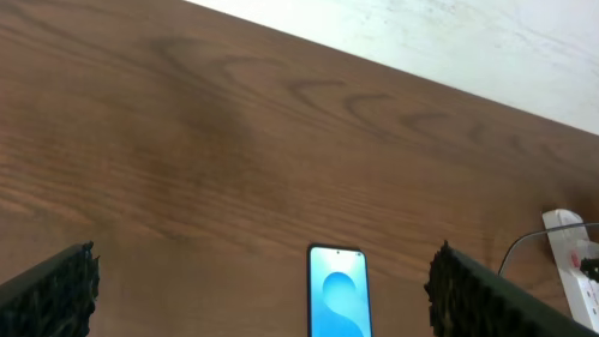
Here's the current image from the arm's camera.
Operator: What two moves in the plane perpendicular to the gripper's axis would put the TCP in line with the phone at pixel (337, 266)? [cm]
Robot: You'd move 8.3cm to the right and 27.3cm down.
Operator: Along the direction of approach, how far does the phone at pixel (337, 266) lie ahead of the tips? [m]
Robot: 0.269m or so.
